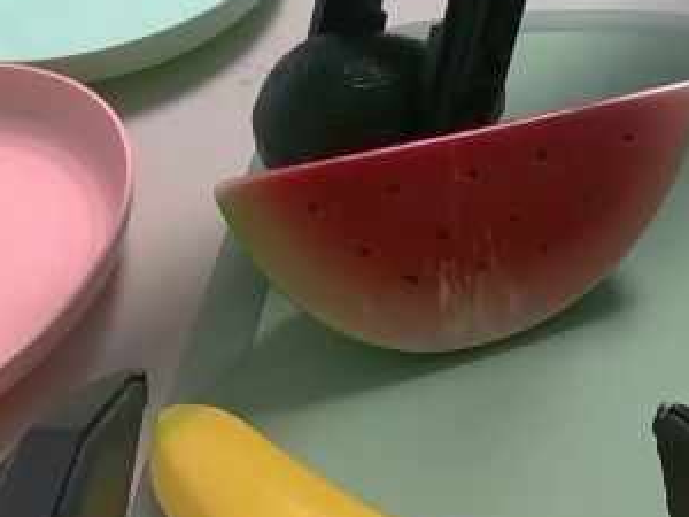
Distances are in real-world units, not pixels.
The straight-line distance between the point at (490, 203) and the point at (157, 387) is 11.8 centimeters.
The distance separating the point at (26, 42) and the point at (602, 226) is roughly 30.7 centimeters.
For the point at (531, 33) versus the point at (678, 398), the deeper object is the point at (531, 33).
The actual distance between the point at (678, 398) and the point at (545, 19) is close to 20.6 centimeters.
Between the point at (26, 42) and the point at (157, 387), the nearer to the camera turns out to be the point at (157, 387).
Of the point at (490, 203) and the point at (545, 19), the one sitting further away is the point at (545, 19).
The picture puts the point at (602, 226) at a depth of 25.6 centimeters.
